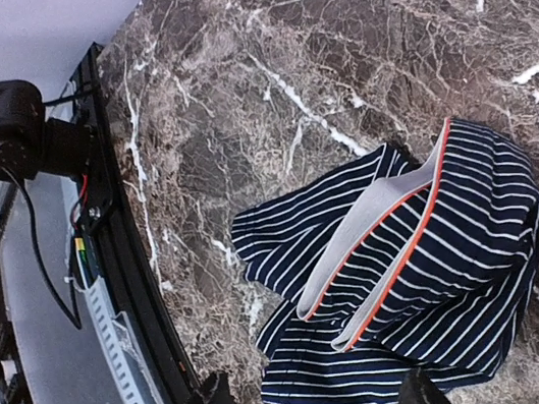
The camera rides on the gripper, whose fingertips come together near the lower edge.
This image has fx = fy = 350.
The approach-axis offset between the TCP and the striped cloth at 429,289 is 4.1 cm.
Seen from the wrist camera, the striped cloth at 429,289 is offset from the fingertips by 4.3 cm right.
